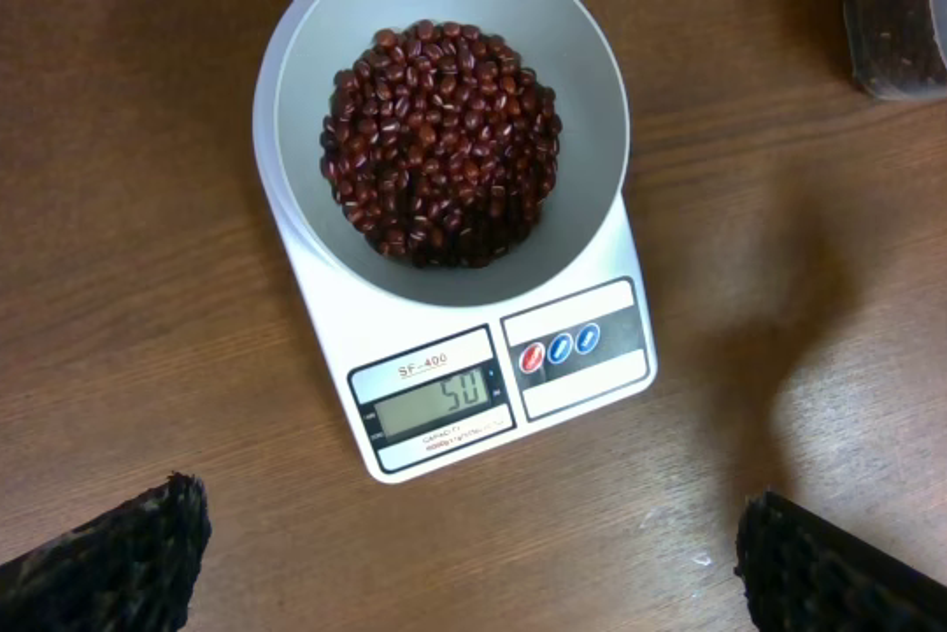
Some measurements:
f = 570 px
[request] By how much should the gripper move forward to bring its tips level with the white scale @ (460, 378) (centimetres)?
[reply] I'd say 15.6 centimetres.
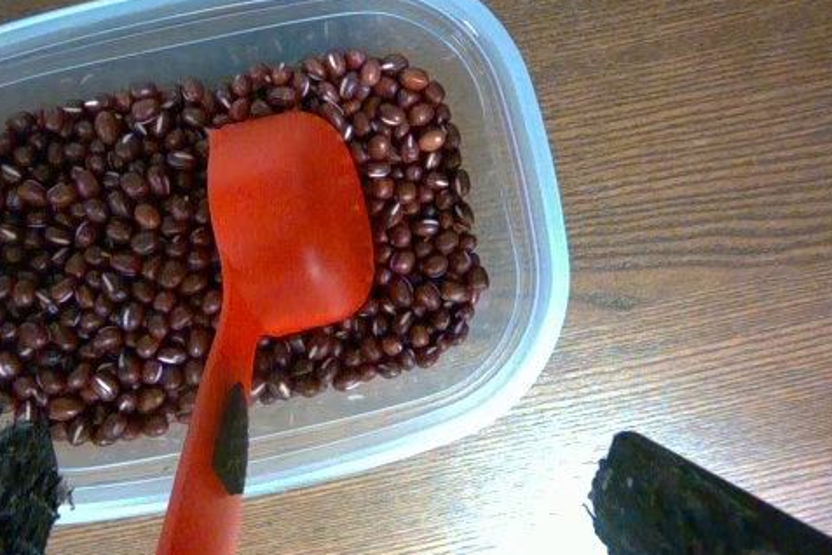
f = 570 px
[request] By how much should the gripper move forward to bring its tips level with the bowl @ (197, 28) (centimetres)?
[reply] I'd say 7.4 centimetres.
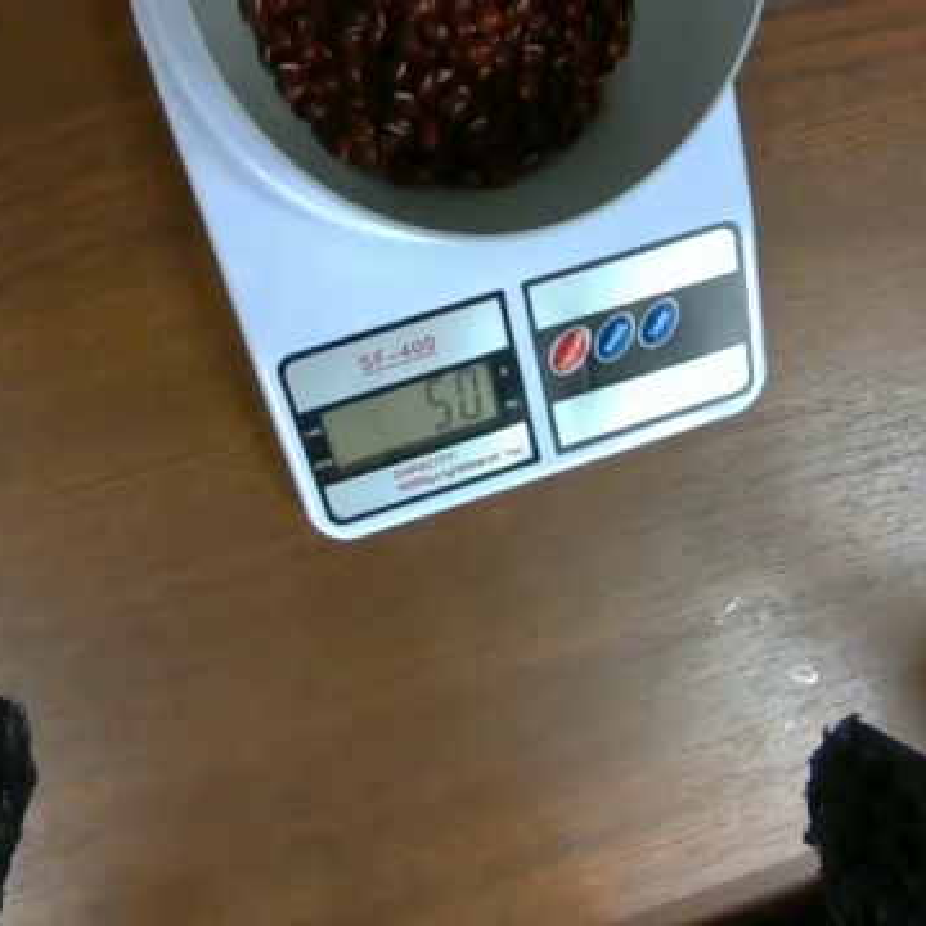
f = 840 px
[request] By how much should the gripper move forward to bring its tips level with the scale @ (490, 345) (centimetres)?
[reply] I'd say 16.6 centimetres.
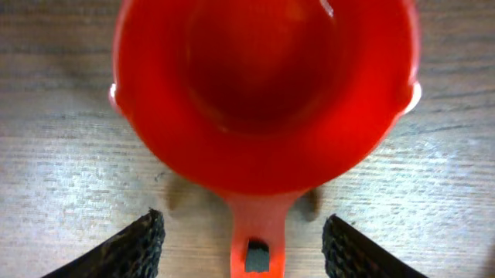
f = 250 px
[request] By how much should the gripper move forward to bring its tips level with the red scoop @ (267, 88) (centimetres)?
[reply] I'd say 0.6 centimetres.
